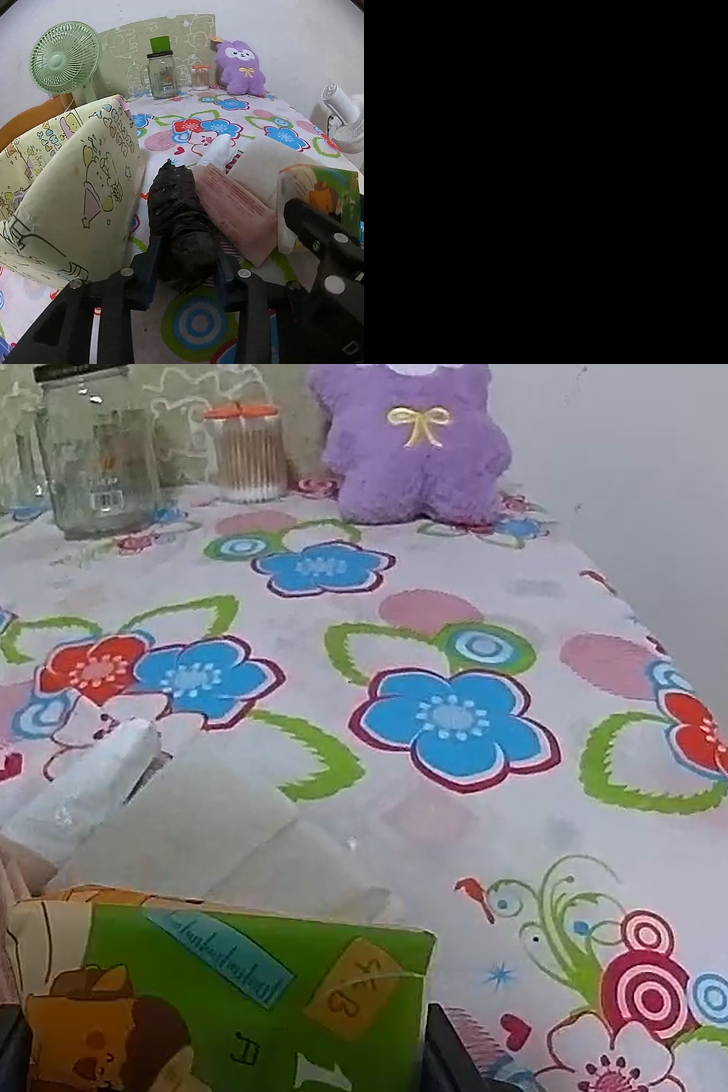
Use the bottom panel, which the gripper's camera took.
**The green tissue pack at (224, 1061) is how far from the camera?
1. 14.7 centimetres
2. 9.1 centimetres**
2

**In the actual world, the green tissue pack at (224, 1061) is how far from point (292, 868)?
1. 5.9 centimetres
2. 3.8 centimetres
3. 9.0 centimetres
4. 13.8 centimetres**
1

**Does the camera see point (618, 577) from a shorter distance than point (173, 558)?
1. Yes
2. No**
2

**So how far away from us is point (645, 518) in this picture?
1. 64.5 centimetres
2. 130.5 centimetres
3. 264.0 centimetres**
1

